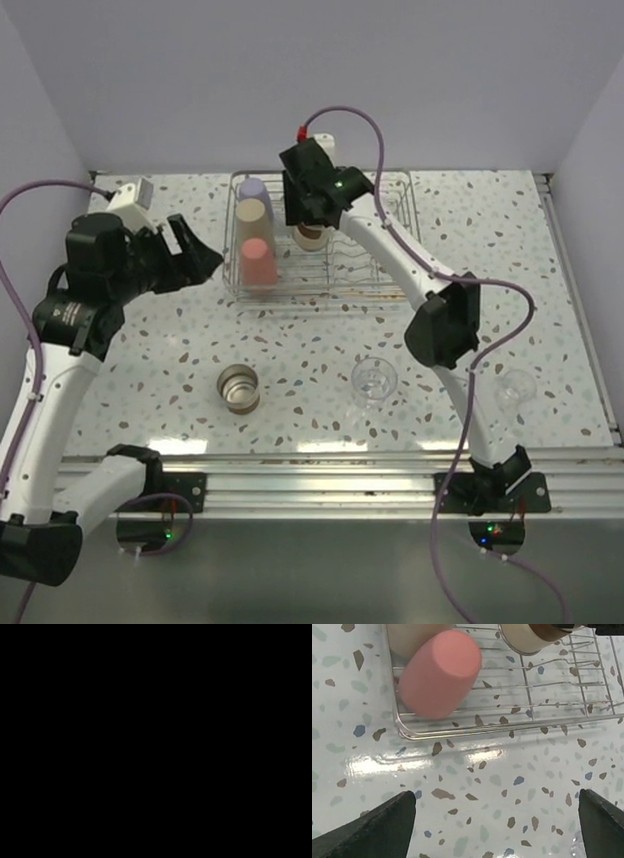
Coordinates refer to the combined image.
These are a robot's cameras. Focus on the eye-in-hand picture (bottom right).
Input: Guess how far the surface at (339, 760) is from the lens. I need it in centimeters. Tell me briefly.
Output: The range from the camera to the surface at (339, 760) is 40.1 centimeters.
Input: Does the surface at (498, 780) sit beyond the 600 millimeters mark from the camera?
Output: No
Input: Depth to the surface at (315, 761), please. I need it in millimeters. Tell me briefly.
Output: The estimated depth of the surface at (315, 761) from the camera is 393 millimeters.
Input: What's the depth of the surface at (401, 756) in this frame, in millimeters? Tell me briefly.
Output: The surface at (401, 756) sits 427 millimeters from the camera.
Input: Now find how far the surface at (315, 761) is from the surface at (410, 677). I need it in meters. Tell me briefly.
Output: Between the surface at (410, 677) and the surface at (315, 761), the distance is 0.142 meters.
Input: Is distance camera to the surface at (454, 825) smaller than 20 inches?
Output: Yes
